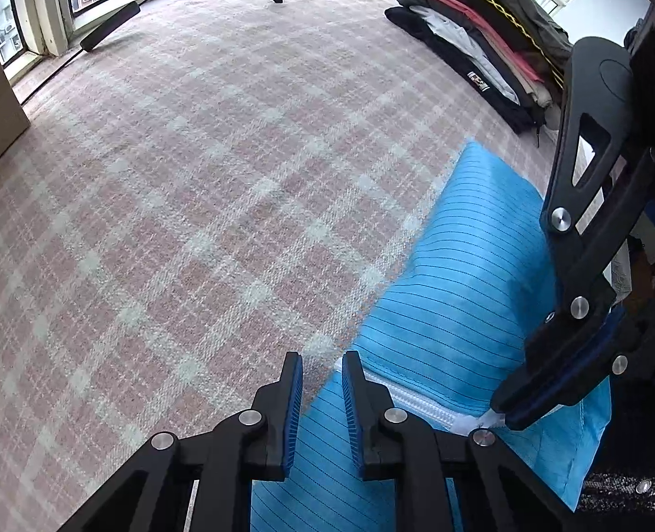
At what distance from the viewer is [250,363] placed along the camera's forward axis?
30.8 centimetres

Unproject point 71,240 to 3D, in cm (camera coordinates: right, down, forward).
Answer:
(-33.9, -4.0, 27.5)

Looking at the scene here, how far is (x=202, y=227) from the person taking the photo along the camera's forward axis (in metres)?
0.336

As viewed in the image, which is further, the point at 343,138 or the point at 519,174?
the point at 519,174

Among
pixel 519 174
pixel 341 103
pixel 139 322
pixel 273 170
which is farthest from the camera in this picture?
pixel 519 174

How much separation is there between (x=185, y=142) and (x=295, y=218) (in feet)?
0.668

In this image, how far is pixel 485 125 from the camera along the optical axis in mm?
588

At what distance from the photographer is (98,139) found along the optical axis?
0.320 meters

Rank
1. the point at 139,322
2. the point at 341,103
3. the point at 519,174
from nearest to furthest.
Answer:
1. the point at 139,322
2. the point at 341,103
3. the point at 519,174

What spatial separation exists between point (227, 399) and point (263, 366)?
5.8 centimetres

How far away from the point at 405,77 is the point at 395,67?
1.62 inches

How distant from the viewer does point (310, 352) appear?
1.083 ft

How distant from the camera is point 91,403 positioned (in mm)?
232

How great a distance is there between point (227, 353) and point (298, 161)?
0.905 ft

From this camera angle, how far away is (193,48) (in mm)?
421

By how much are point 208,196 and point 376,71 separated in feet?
1.514

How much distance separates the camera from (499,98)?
60.9 centimetres

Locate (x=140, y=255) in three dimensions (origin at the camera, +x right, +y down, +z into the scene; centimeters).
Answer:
(-22.8, -1.5, 30.2)

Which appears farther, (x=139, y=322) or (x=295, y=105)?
(x=295, y=105)

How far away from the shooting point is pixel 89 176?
0.303m

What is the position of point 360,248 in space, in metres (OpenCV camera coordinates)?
(0.044, -0.024, 0.386)

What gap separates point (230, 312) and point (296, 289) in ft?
0.276

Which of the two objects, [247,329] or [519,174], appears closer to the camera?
[247,329]
